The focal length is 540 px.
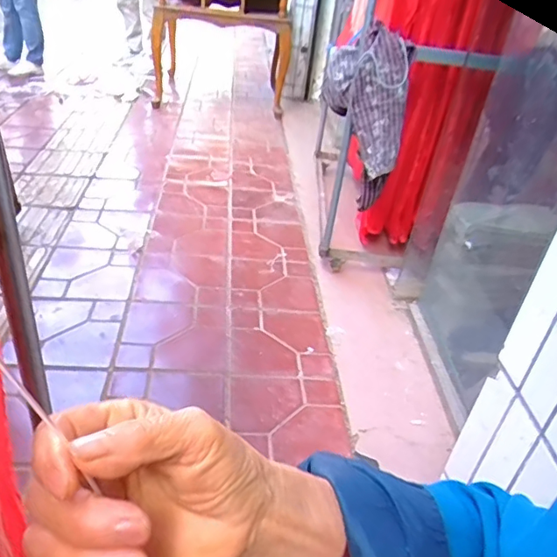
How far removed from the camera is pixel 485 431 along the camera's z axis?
0.780 metres

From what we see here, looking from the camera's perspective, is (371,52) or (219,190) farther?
(219,190)

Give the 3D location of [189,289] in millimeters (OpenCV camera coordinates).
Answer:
(-302, 37, 1831)

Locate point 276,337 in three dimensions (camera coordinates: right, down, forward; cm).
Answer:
(-0.7, 17.7, 161.6)

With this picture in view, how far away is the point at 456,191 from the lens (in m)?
1.617

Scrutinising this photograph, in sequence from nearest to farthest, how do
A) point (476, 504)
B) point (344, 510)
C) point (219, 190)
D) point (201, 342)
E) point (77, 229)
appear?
point (344, 510) < point (476, 504) < point (201, 342) < point (77, 229) < point (219, 190)

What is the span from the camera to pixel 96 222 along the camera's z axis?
2168 mm

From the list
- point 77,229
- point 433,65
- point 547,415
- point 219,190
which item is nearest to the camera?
point 547,415

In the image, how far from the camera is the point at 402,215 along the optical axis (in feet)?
6.587

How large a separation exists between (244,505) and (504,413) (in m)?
0.581

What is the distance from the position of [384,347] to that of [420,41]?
3.405ft

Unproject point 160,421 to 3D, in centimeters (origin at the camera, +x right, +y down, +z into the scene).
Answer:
(-4.8, 5.9, 22.1)

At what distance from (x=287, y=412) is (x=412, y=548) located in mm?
1090

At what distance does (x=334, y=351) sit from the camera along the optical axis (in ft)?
5.222

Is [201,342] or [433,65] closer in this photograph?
[201,342]

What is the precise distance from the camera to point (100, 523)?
198 millimetres

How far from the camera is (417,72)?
71.07 inches

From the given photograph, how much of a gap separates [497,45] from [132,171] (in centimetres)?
178.0

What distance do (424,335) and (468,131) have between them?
0.649 meters

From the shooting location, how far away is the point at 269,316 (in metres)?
1.695

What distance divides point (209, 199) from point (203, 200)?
0.038m

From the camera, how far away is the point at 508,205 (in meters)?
1.528

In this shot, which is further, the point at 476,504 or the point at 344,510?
the point at 476,504
